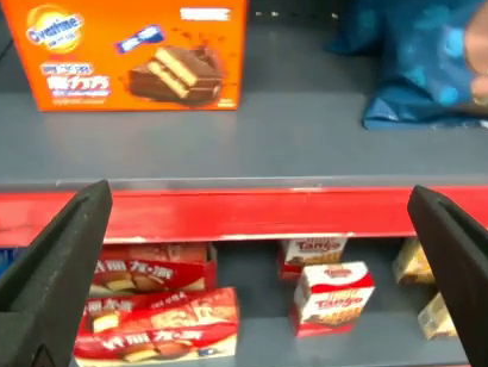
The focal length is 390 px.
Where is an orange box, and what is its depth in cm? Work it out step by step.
Location: (124, 51)
Edges: (18, 51), (243, 51)
Apparent size = 243 - 18 = 225 px
True size: about 18.5 cm
Distance = focal length * true size / apparent size = 390 * 18.5 / 225 = 32.1 cm
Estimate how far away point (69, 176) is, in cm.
29.7
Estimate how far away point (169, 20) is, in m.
0.314
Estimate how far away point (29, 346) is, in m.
0.071
